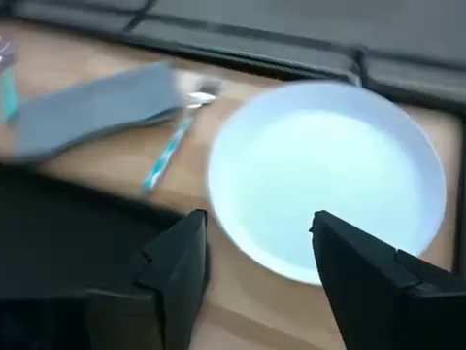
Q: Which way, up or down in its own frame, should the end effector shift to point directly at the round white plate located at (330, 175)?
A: down
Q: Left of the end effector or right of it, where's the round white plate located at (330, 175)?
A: right
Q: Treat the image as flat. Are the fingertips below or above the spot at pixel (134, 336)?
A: above
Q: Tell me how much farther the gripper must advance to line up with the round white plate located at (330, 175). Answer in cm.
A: about 26.5 cm
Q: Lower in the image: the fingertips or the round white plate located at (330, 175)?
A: the fingertips
